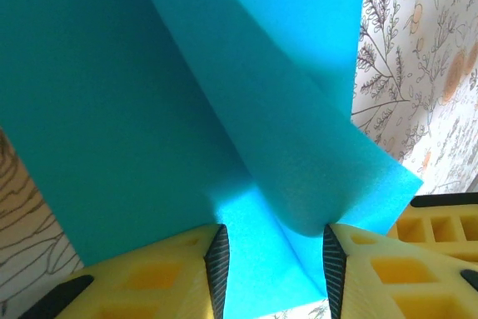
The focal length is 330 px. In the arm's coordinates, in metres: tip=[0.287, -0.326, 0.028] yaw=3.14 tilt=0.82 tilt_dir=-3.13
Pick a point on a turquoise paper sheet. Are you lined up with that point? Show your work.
Turquoise paper sheet: at (122, 143)
Spot straight below the gripper: (251, 222)
Gap right in the image: about -0.031 m
Gap up in the image: about 0.040 m
Image right, in the arm's axes = (cos(yaw), sin(yaw)) = (cos(3.14), sin(3.14)) = (-1.000, 0.002)
Image up, in the arm's axes = (-sin(yaw), cos(yaw)) = (-0.002, -1.000)
Move = gap right * image right + gap up * image up = -0.031 * (-1.000, 0.002) + 0.040 * (-0.002, -1.000) = (0.031, -0.040) m
Goal = tip + move = (0.287, -0.326) + (0.031, -0.040) = (0.318, -0.366) m
Distance to move = sqrt(0.031^2 + (-0.040)^2) = 0.051 m
Lined up (within 0.02 m)? 0.051 >= 0.02, so no
